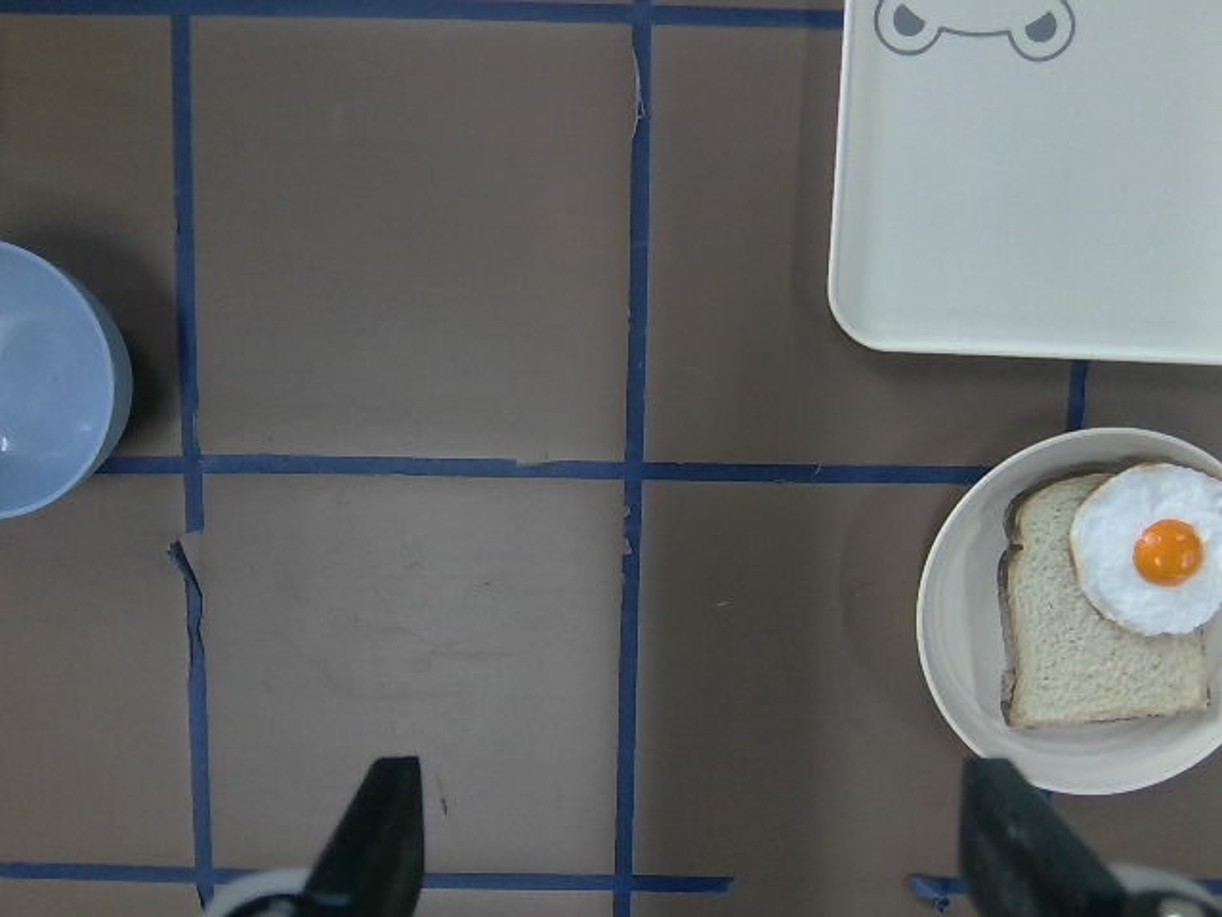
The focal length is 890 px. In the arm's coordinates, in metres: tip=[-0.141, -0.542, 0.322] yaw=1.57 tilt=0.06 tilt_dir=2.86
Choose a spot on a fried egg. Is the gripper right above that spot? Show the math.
Fried egg: pixel (1148, 530)
Where the gripper would land: (635, 531)
Offset right in the image ≈ 0.266 m
Offset up in the image ≈ -0.002 m
Image right, in the arm's axes = (cos(yaw), sin(yaw)) = (cos(1.57), sin(1.57)) = (0.001, 1.000)
Image up, in the arm's axes = (-sin(yaw), cos(yaw)) = (-1.000, 0.001)
Move = offset right * image right + offset up * image up = 0.266 * (0.001, 1.000) + (-0.002) * (-1.000, 0.001) = (0.002, 0.266) m
New position = tip + move = (-0.141, -0.542) + (0.002, 0.266) = (-0.139, -0.276) m
Length of the move = sqrt(0.002^2 + 0.266^2) = 0.266 m
Lined up (within 0.02 m)? 0.266 >= 0.02, so no
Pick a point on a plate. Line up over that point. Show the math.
Plate: pixel (1096, 759)
Where the gripper would land: (635, 531)
Offset right in the image ≈ 0.250 m
Offset up in the image ≈ -0.131 m
Image right, in the arm's axes = (cos(yaw), sin(yaw)) = (cos(1.57), sin(1.57)) = (0.001, 1.000)
Image up, in the arm's axes = (-sin(yaw), cos(yaw)) = (-1.000, 0.001)
Move = offset right * image right + offset up * image up = 0.250 * (0.001, 1.000) + (-0.131) * (-1.000, 0.001) = (0.131, 0.250) m
New position = tip + move = (-0.141, -0.542) + (0.131, 0.250) = (-0.010, -0.292) m
Length of the move = sqrt(0.131^2 + 0.250^2) = 0.282 m
Lined up already (within 0.02 m)? 0.282 >= 0.02, so no
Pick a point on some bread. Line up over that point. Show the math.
Bread: pixel (1075, 667)
Where the gripper would land: (635, 531)
Offset right in the image ≈ 0.234 m
Offset up in the image ≈ -0.077 m
Image right, in the arm's axes = (cos(yaw), sin(yaw)) = (cos(1.57), sin(1.57)) = (0.001, 1.000)
Image up, in the arm's axes = (-sin(yaw), cos(yaw)) = (-1.000, 0.001)
Move = offset right * image right + offset up * image up = 0.234 * (0.001, 1.000) + (-0.077) * (-1.000, 0.001) = (0.077, 0.234) m
New position = tip + move = (-0.141, -0.542) + (0.077, 0.234) = (-0.064, -0.308) m
Length of the move = sqrt(0.077^2 + 0.234^2) = 0.246 m
Lined up already (within 0.02 m)? 0.246 >= 0.02, so no
